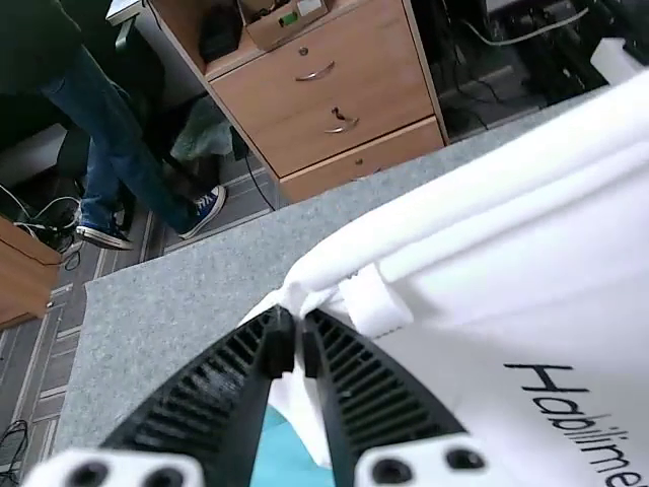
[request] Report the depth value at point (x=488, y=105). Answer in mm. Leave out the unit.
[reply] 1491
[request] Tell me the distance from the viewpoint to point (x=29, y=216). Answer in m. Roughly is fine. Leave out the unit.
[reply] 2.30
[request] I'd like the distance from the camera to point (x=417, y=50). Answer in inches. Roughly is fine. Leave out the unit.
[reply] 43
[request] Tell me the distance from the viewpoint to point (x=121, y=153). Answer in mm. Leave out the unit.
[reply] 1530
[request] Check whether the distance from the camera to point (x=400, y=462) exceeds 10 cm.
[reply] No
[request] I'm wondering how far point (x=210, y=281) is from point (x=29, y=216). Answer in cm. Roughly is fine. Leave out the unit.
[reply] 209
